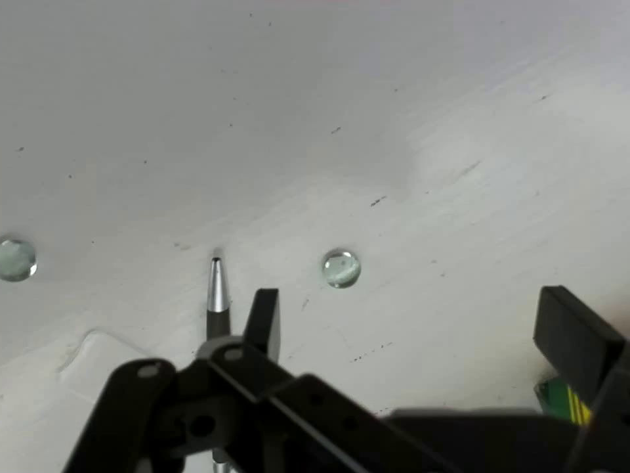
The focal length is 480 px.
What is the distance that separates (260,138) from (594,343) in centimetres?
14.3

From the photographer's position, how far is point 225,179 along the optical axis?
0.21 meters

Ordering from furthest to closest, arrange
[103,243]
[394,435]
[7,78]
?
[103,243] → [7,78] → [394,435]

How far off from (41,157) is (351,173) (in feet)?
0.42

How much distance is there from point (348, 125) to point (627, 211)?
148 mm

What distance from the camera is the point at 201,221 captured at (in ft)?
0.71

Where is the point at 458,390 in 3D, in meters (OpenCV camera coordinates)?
(0.080, 0.086, 0.268)

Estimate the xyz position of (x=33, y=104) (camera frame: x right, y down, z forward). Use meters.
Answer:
(-0.111, -0.052, 0.191)

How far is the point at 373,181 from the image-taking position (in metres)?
0.22

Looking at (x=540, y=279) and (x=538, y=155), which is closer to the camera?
(x=538, y=155)

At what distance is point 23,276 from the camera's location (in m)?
0.21

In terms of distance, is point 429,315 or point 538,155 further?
point 429,315

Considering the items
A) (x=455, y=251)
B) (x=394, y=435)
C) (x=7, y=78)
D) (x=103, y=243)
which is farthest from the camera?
(x=455, y=251)

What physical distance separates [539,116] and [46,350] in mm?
252

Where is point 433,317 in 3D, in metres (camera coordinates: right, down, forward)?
(0.061, 0.042, 0.249)

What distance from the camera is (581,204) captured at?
23.4cm

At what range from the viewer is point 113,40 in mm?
185

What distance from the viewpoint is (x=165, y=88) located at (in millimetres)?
194

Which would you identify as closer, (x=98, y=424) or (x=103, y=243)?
(x=98, y=424)

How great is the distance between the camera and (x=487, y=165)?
0.22 m

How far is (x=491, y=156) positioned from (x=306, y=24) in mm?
100

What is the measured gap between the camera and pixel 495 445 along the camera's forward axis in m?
0.09

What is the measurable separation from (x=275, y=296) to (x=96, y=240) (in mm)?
107
